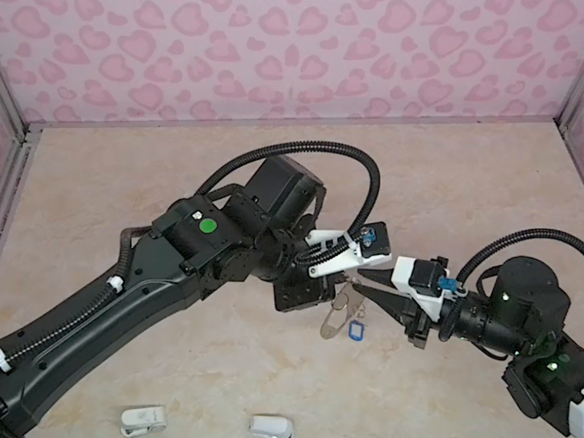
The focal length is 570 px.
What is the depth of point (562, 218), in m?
1.07
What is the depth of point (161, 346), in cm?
92.0
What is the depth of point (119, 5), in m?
1.05
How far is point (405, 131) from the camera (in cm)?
121.9
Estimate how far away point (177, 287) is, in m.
0.48
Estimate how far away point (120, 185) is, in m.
1.13
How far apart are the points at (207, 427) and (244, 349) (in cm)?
12.9
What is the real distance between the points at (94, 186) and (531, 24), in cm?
89.4
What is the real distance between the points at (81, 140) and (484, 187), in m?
0.83
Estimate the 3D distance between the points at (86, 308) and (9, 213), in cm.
74.4
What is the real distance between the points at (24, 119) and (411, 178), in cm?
83.2
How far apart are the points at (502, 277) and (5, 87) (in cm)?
100.3
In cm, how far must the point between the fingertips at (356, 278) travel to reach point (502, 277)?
18.4
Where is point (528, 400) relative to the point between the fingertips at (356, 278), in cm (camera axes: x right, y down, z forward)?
15.8, 10.4, -12.6
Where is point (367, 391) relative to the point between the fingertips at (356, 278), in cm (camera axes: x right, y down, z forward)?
4.2, 20.0, 15.1
